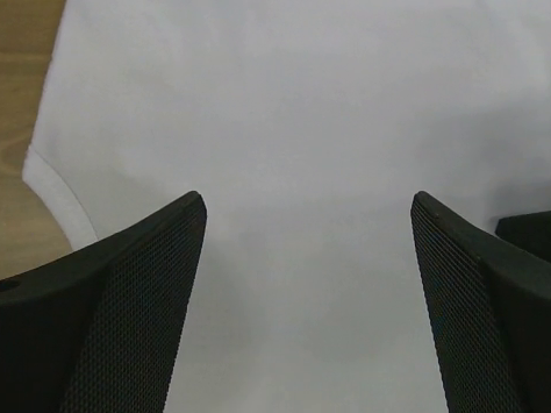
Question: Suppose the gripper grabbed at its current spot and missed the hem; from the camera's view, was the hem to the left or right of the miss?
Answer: left

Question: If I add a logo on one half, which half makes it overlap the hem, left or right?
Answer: left

